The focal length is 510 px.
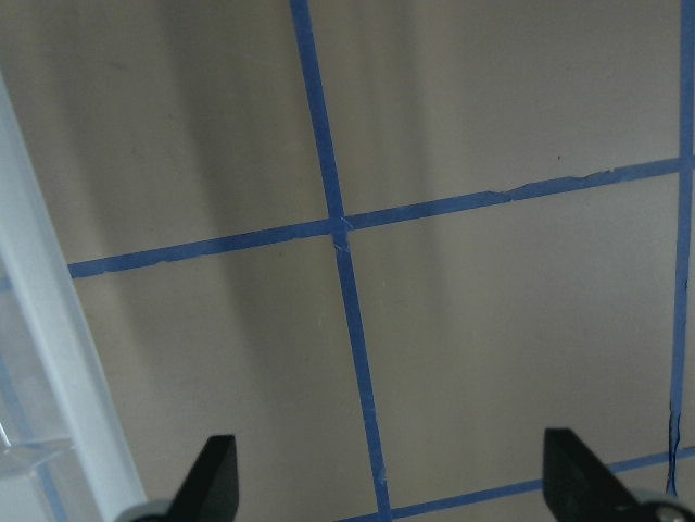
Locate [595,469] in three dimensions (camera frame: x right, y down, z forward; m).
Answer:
(0.058, 0.049, 0.120)

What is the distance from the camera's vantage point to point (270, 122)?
0.306 meters

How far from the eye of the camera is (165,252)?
32.3cm

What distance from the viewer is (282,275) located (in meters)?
0.335

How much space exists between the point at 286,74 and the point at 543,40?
0.517ft

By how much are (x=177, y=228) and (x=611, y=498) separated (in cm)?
27.7

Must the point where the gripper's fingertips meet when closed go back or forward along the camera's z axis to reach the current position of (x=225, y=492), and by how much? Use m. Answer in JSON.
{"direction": "back", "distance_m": 0.029}

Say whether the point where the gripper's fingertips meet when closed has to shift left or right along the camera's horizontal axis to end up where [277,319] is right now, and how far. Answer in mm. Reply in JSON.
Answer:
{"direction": "left", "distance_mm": 61}

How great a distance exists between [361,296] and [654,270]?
21.1cm

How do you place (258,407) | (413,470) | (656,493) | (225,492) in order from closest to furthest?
(225,492) < (258,407) < (413,470) < (656,493)

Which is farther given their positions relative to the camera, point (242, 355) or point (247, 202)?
point (242, 355)

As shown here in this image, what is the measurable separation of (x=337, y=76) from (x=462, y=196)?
109 millimetres

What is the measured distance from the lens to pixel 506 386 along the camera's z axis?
0.376 meters

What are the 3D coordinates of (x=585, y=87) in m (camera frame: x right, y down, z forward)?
(0.149, -0.109, 0.317)

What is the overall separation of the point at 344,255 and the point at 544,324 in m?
0.155

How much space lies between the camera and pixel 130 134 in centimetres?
30.0

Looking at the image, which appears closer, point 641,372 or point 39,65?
point 39,65

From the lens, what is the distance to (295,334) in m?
0.348

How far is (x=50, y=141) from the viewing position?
0.297 metres

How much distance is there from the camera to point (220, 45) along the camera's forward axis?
291 mm

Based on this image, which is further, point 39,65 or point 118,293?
point 118,293

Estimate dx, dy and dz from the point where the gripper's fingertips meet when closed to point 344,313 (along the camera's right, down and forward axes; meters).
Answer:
(-0.015, -0.021, 0.187)

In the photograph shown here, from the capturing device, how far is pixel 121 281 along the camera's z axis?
0.325m

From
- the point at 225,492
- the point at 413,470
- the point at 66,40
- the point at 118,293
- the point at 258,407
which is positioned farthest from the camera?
the point at 413,470

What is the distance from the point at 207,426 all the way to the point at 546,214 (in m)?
0.279

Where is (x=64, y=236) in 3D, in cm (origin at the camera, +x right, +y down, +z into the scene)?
(-17.8, -1.5, 31.4)

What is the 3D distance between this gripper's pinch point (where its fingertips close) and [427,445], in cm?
24.4
